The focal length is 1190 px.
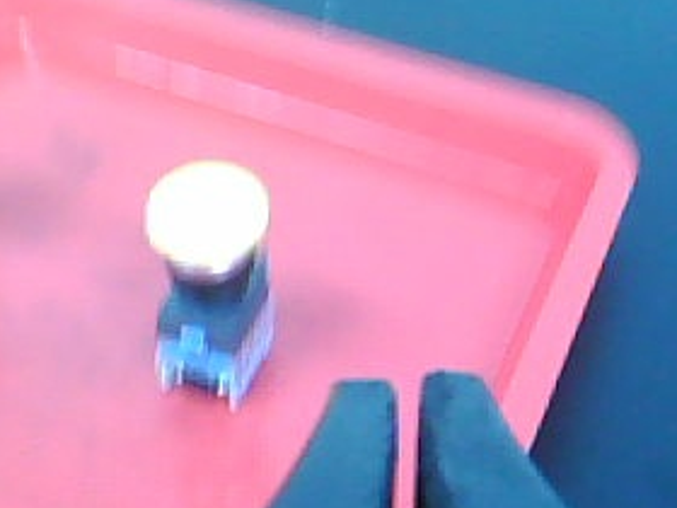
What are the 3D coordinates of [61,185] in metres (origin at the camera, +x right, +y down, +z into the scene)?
(-0.114, -0.029, 0.500)

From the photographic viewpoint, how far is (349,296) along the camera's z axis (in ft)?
1.511

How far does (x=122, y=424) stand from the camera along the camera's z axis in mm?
416

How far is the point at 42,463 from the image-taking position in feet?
1.331

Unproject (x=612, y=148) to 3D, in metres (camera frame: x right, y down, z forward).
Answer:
(0.112, -0.043, 0.480)

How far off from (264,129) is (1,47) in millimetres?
137

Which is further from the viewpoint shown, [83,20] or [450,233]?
[83,20]

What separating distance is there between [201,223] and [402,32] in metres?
0.244

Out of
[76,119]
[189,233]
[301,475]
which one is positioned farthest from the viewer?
[76,119]

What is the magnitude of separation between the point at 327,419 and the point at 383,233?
38.2 cm

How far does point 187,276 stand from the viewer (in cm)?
38.0

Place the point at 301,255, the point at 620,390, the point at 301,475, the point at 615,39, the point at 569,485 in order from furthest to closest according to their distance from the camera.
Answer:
the point at 615,39
the point at 301,255
the point at 620,390
the point at 569,485
the point at 301,475

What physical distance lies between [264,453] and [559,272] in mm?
123

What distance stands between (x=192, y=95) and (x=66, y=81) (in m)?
0.058

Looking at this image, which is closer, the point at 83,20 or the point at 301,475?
the point at 301,475

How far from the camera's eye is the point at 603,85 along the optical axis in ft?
1.842

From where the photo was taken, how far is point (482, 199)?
1.645 ft

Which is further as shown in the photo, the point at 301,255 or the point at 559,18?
the point at 559,18

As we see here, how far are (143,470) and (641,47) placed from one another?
0.330 m

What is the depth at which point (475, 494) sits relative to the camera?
0.093 meters

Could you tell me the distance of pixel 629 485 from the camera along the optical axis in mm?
406

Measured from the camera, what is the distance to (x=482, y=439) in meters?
0.102

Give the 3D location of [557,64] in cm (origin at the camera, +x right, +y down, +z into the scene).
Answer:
(10.6, -9.2, 57.3)
